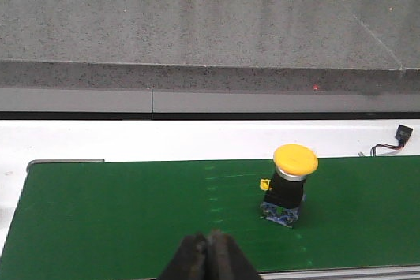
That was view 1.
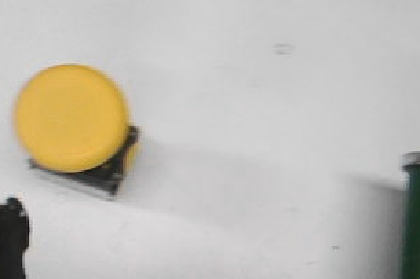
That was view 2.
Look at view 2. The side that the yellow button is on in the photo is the left.
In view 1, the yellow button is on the right.
